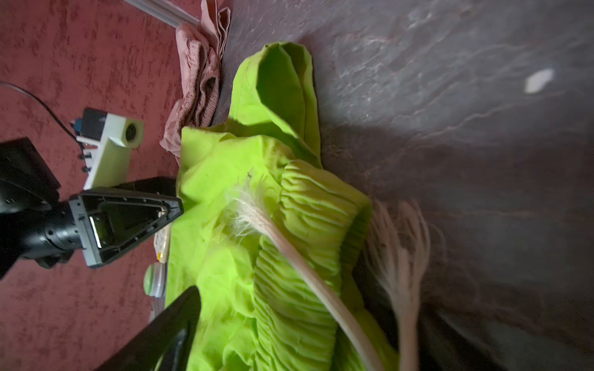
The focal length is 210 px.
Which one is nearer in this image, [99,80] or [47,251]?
[47,251]

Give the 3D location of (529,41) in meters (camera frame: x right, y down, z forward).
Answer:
(0.084, -0.046, 0.074)

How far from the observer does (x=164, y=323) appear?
2.85 inches

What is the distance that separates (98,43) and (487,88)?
0.75m

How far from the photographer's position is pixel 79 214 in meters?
0.18

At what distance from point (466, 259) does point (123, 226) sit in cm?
26.1

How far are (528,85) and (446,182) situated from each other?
4.0 centimetres

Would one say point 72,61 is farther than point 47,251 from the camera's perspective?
Yes

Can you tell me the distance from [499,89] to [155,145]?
2.318ft

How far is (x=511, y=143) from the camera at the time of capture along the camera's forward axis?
0.07m

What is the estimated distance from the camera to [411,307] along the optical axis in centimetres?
7.6

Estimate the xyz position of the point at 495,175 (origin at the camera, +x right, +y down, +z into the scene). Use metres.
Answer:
(0.075, -0.002, 0.077)

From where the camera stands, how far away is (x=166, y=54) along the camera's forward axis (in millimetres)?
591

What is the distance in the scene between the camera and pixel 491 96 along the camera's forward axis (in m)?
0.08

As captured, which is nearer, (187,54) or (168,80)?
(187,54)

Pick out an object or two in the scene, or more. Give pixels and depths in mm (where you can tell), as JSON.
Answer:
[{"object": "white drawstring", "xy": [302, 263]}, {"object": "gathered waistband", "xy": [308, 206], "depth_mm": 90}]

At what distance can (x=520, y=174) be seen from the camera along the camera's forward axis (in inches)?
2.83

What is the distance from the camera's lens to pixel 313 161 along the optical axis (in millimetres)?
142
